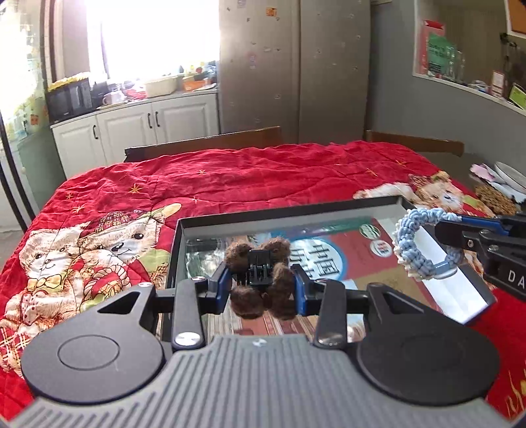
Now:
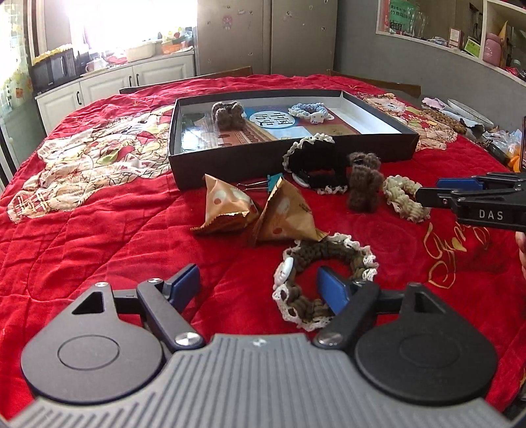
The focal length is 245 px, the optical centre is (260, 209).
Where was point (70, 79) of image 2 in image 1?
[86, 111]
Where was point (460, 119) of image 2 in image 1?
[511, 194]
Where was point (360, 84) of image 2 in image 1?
[408, 156]
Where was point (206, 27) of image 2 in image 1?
[229, 66]
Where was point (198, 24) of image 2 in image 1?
[221, 62]
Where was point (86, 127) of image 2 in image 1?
[76, 218]
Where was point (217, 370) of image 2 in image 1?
on the gripper
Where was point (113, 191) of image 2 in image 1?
hidden
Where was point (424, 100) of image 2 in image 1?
[472, 169]
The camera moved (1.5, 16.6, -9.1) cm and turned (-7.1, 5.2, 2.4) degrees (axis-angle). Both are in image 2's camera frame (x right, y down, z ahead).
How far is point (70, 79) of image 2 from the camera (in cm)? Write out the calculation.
Same point in image 1: (86, 111)
Lens distortion: too large to triangulate
Depth ≈ 121.9 cm
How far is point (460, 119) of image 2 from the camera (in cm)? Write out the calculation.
Same point in image 1: (511, 194)
Lens distortion: too large to triangulate
Depth ≈ 53.9 cm
